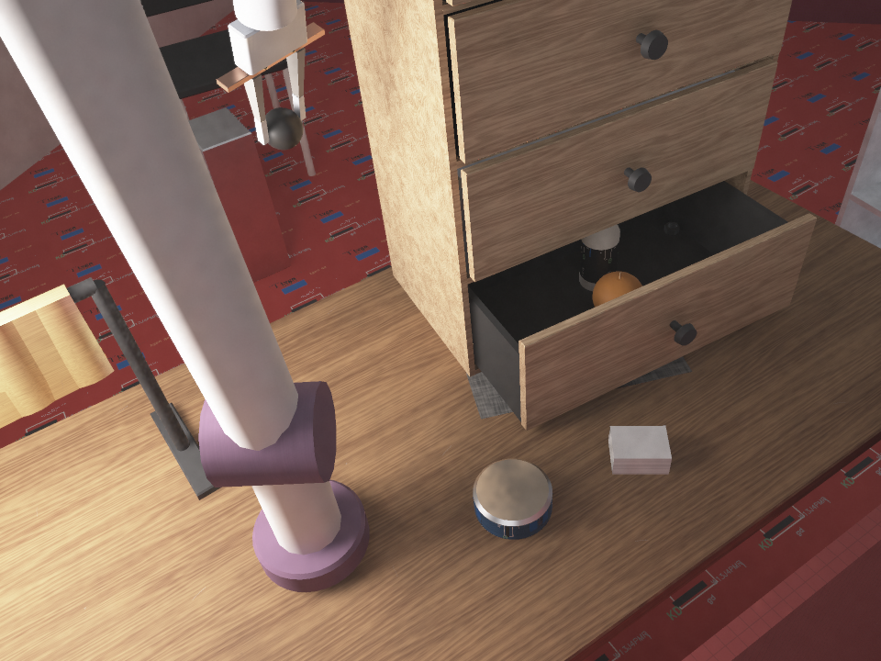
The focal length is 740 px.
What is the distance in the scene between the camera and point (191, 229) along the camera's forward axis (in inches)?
18.15

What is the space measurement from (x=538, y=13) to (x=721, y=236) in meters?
0.504

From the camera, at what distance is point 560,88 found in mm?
734

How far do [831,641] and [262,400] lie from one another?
64.1 cm

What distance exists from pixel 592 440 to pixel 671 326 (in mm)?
164

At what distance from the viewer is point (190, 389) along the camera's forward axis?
992mm

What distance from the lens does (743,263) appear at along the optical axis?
875 millimetres

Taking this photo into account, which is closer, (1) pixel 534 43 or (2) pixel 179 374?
(1) pixel 534 43

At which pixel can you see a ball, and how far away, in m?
[284,128], 0.756 m

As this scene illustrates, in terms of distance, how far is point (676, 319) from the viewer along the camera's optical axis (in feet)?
2.890

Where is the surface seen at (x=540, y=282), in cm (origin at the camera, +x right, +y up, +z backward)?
(14.2, 6.9, -106.4)

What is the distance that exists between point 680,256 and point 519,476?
0.461 m

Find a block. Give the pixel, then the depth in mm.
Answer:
(640, 450), 821 mm

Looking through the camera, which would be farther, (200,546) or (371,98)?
(371,98)

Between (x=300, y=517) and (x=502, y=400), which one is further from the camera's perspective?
(x=502, y=400)

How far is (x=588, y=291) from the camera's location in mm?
1041

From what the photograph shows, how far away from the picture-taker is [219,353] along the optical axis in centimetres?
53.9

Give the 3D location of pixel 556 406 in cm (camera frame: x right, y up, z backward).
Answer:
(13.7, -8.9, -87.5)

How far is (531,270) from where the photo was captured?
1085 millimetres
